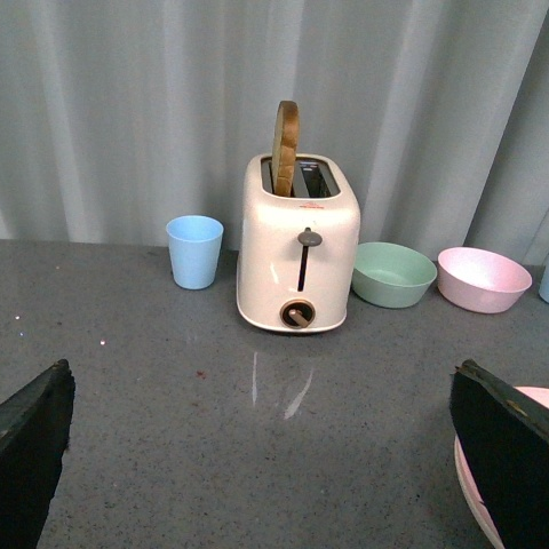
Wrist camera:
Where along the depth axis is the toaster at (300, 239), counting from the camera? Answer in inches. Close to 18.0 in.
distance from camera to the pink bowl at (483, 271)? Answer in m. About 0.691 m from the camera.
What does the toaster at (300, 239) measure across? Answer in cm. About 12.7 cm.
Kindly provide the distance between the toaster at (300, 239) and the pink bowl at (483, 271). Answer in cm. About 39.9 cm.
